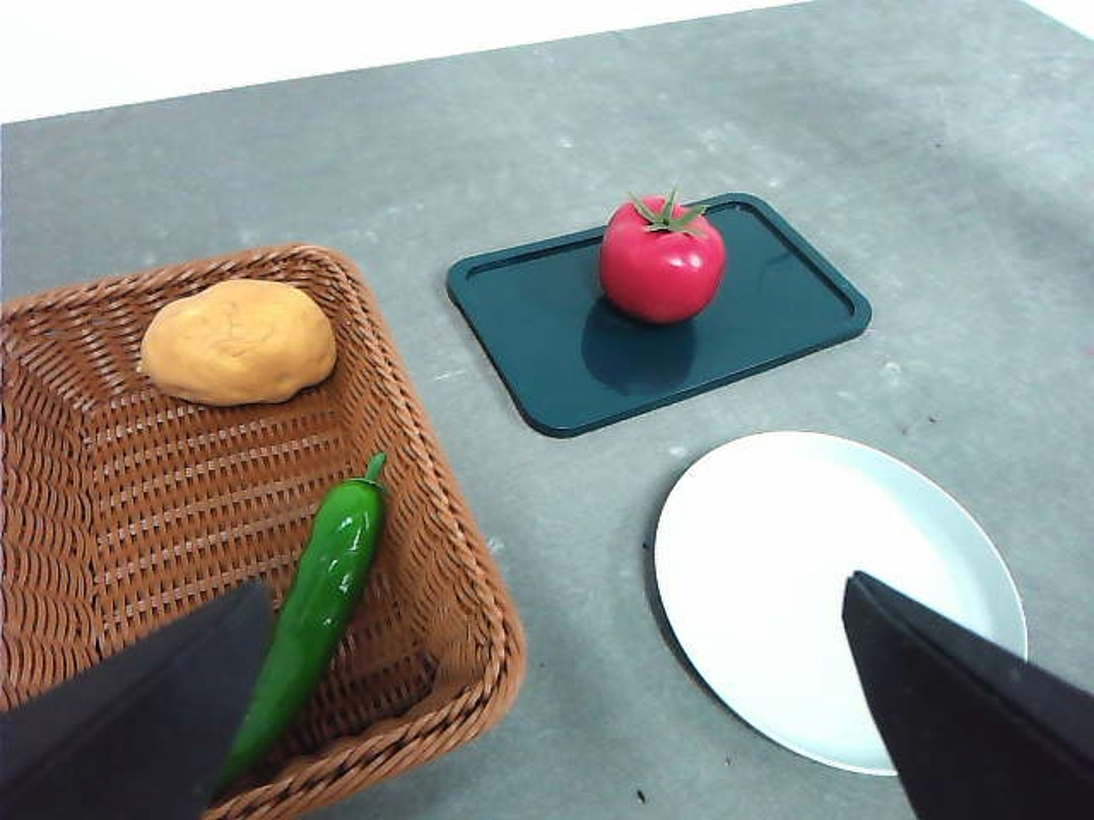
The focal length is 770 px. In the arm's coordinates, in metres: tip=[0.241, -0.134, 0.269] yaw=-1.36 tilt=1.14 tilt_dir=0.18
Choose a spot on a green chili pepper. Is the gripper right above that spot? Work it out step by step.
Green chili pepper: pixel (318, 597)
Where the gripper would land: below the image
Gap right in the image ~ -0.094 m
Gap up in the image ~ 0.116 m
Image right, in the arm's axes = (cos(yaw), sin(yaw)) = (cos(-1.36), sin(-1.36)) = (0.209, -0.978)
Image up, in the arm's axes = (-sin(yaw), cos(yaw)) = (0.978, 0.209)
Move = gap right * image right + gap up * image up = -0.094 * (0.209, -0.978) + 0.116 * (0.978, 0.209) = (0.094, 0.116) m
Target = tip + move = (0.241, -0.134) + (0.094, 0.116) = (0.335, -0.018) m
Length of the move = sqrt(0.094**2 + 0.116**2) = 0.149 m
Lined up (within 0.02 m)? 0.149 >= 0.02, so no
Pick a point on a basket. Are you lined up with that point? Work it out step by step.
Basket: pixel (428, 511)
Where the gripper would land: below the image
Gap right in the image ~ -0.050 m
Gap up in the image ~ 0.153 m
Image right, in the arm's axes = (cos(yaw), sin(yaw)) = (cos(-1.36), sin(-1.36)) = (0.209, -0.978)
Image up, in the arm's axes = (-sin(yaw), cos(yaw)) = (0.978, 0.209)
Move = gap right * image right + gap up * image up = -0.050 * (0.209, -0.978) + 0.153 * (0.978, 0.209) = (0.139, 0.081) m
Target = tip + move = (0.241, -0.134) + (0.139, 0.081) = (0.380, -0.053) m
Length of the move = sqrt(0.139**2 + 0.081**2) = 0.161 m
Lined up (within 0.02 m)? 0.161 >= 0.02, so no
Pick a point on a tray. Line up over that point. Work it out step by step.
Tray: pixel (751, 325)
Where the gripper would land: below the image
Gap right in the image ~ 0.145 m
Gap up in the image ~ 0.354 m
Image right, in the arm's axes = (cos(yaw), sin(yaw)) = (cos(-1.36), sin(-1.36)) = (0.209, -0.978)
Image up, in the arm's axes = (-sin(yaw), cos(yaw)) = (0.978, 0.209)
Move = gap right * image right + gap up * image up = 0.145 * (0.209, -0.978) + 0.354 * (0.978, 0.209) = (0.377, -0.068) m
Target = tip + move = (0.241, -0.134) + (0.377, -0.068) = (0.618, -0.202) m
Length of the move = sqrt(0.377**2 + (-0.068)**2) = 0.383 m
Lined up already (within 0.02 m)? 0.383 >= 0.02, so no
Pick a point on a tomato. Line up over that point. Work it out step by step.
Tomato: pixel (662, 263)
Where the gripper would land: below the image
Gap right in the image ~ 0.073 m
Gap up in the image ~ 0.337 m
Image right, in the arm's axes = (cos(yaw), sin(yaw)) = (cos(-1.36), sin(-1.36)) = (0.209, -0.978)
Image up, in the arm's axes = (-sin(yaw), cos(yaw)) = (0.978, 0.209)
Move = gap right * image right + gap up * image up = 0.073 * (0.209, -0.978) + 0.337 * (0.978, 0.209) = (0.345, -0.001) m
Target = tip + move = (0.241, -0.134) + (0.345, -0.001) = (0.586, -0.135) m
Length of the move = sqrt(0.345**2 + (-0.001)**2) = 0.345 m
Lined up already (within 0.02 m)? 0.345 >= 0.02, so no
